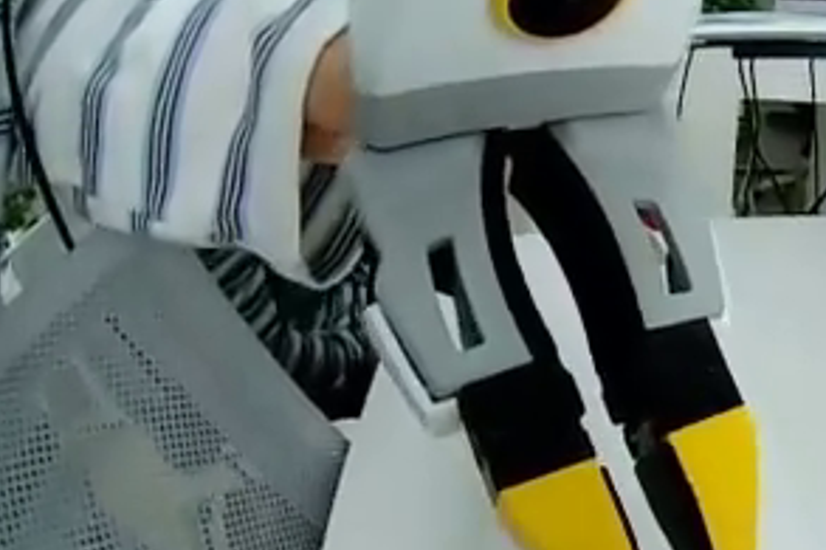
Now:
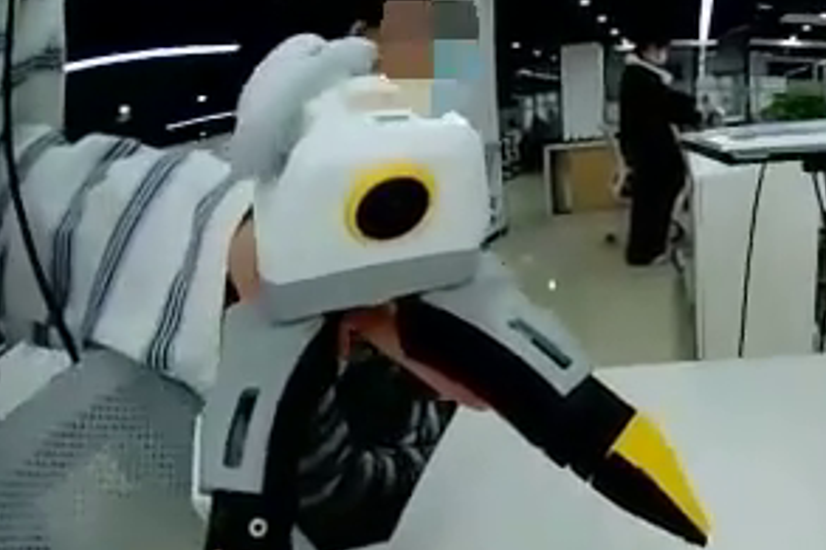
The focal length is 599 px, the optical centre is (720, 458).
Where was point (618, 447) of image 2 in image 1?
moved
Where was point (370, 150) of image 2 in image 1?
moved
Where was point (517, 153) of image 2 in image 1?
hidden
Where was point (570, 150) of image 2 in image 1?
hidden
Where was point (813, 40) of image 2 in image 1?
out of view
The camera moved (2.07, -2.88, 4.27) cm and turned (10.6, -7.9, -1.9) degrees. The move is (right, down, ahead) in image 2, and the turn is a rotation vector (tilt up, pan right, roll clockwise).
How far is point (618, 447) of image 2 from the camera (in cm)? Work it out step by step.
Same point in image 1: it moved, so can't triangulate
Depth by eye ≈ 19.6 cm
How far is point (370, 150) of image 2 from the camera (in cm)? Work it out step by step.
Same point in image 1: it moved, so can't triangulate
Depth by eye ≈ 11.9 cm
